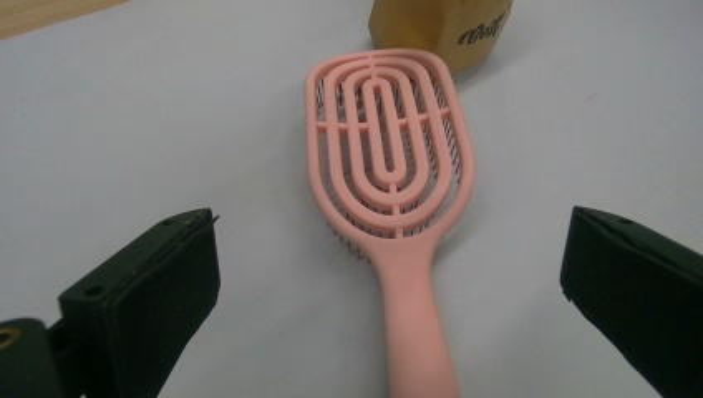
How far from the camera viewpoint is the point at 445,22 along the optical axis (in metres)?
0.189

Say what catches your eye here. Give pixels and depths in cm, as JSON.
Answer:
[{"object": "brush", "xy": [388, 183], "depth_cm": 15.7}]

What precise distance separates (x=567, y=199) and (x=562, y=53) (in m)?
0.117

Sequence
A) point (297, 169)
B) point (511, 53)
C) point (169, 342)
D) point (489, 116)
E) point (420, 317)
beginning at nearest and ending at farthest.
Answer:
point (169, 342) → point (420, 317) → point (297, 169) → point (489, 116) → point (511, 53)

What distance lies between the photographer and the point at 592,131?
21.2cm

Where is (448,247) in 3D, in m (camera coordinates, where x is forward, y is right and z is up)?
(0.175, 0.047, -0.024)

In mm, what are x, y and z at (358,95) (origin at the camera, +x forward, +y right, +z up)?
(180, 3, 52)

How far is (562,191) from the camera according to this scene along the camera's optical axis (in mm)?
192

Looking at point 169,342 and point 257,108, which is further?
point 257,108

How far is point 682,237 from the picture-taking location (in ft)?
0.593

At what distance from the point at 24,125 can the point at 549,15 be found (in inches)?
13.84

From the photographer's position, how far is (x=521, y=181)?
0.195 m

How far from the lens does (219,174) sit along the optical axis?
192 mm

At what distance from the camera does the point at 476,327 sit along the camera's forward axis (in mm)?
158

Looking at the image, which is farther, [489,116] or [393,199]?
[489,116]

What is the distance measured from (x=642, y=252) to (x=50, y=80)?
0.300 meters

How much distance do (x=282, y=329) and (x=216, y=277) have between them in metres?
0.079

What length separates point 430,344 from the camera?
0.425ft
